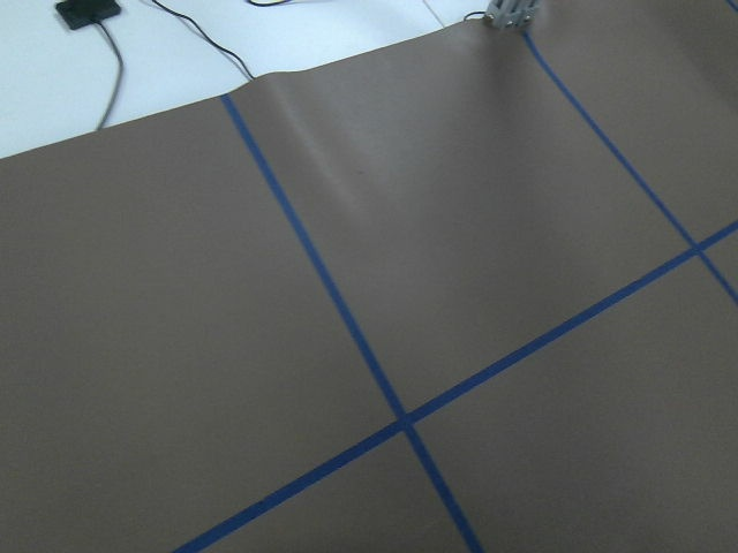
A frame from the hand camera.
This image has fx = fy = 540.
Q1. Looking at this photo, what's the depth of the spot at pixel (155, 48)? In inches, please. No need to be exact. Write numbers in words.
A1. thirty inches

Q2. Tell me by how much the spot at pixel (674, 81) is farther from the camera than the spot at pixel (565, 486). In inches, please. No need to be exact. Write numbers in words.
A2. ten inches

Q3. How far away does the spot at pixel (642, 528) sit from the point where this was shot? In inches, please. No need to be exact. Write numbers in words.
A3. eighteen inches

